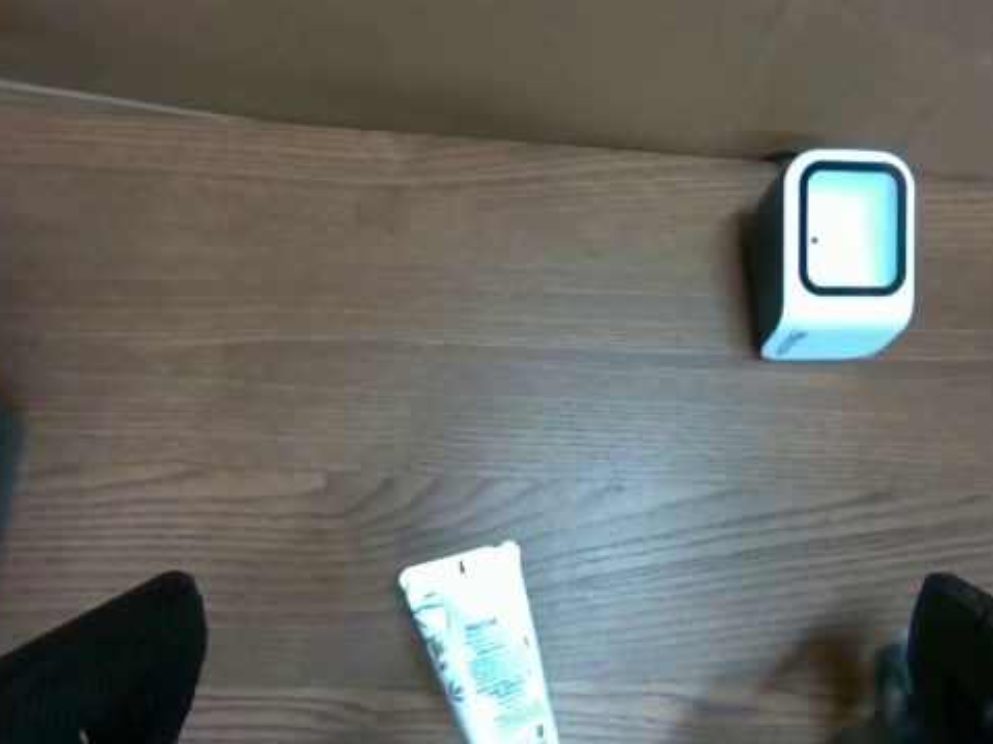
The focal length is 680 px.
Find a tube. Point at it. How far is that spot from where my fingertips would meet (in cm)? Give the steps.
Where the fingertips would meet: pixel (541, 611), depth: about 9.5 cm
Tube: pixel (467, 597), depth: about 38.0 cm
Ahead = object depth - fingertip depth = 38.0 - 9.5 = 28.5 cm
Right of the fingertips: about -4.5 cm
Down from the fingertips: about 9.3 cm
Straight-line distance = sqrt(ahead^2 + right^2 + down^2) = sqrt(28.5^2 + (-4.5)^2 + 9.3^2) = 30.3 cm
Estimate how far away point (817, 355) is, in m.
0.467
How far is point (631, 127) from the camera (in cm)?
50.0
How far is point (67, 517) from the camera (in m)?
0.396
